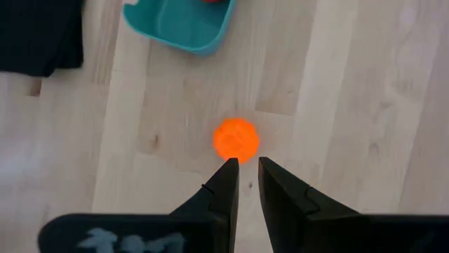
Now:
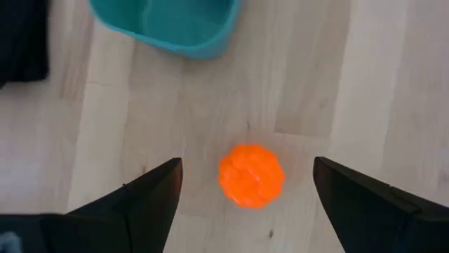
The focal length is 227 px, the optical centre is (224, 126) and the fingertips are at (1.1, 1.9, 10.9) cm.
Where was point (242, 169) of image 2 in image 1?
[230, 134]
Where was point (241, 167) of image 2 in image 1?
[229, 133]
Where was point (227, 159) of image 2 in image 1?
[219, 128]
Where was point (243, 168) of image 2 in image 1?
[230, 134]
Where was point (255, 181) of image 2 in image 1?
[239, 143]
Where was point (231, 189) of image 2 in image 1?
[221, 149]
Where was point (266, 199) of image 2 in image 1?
[246, 156]
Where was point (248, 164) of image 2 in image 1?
[234, 131]
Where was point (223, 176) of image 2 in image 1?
[216, 140]
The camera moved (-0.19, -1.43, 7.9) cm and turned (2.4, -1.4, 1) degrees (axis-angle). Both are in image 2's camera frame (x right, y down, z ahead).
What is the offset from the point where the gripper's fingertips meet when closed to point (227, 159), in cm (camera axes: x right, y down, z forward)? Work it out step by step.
Same point in image 1: (219, 128)
Lens distortion: small
Corrected for the turn = (219, 128) rotated by (-2.4, 1.4, -1) degrees = (225, 138)
Parallax in y = 138 − 159 = -21 px
Pixels from centre = 138 − 126 = 12 px
Depth = (focal length × move down − pixels from centre × move ahead) ÷ parallax = (227 × (-1.43) − 12 × 7.9) ÷ (-21) = (-324.61 − 94.8) ÷ (-21) = -419.41 ÷ (-21) = 20.0 cm
Right of the camera = (x − centre x) × depth ÷ focal length = (227 − 224) × 20.0 ÷ 227 = 0.3 cm
Down from the camera = (y − centre y) × depth ÷ focal length = (159 − 126) × 20.0 ÷ 227 = 2.9 cm
From the fingertips = (right, down, depth) − fingertips = (0.3, 2.9, 20.0) − (1.1, 1.9, 10.9) = (-0.8, 1.0, 9.1) cm
If I closed now, would that point be between the fingertips? no
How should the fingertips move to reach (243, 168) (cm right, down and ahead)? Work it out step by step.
Same point in image 1: (230, 134)
Lens distortion: small
Corrected for the turn = (230, 134) rotated by (-2.4, 1.4, -1) degrees = (236, 143)
Parallax in y = 143 − 168 = -25 px
Pixels from centre = 143 − 126 = 17 px
Depth = (focal length × move down − pixels from centre × move ahead) ÷ parallax = (227 × (-1.43) − 17 × 7.9) ÷ (-25) = (-324.61 − 134.3) ÷ (-25) = -458.91 ÷ (-25) = 18.4 cm
Right of the camera = (x − centre x) × depth ÷ focal length = (243 − 224) × 18.4 ÷ 227 = 1.5 cm
Down from the camera = (y − centre y) × depth ÷ focal length = (168 − 126) × 18.4 ÷ 227 = 3.4 cm
From the fingertips = (right, down, depth) − fingertips = (1.5, 3.4, 18.4) − (1.1, 1.9, 10.9) = (0.4, 1.5, 7.5) cm
If I closed now, would that point be between the fingertips? no
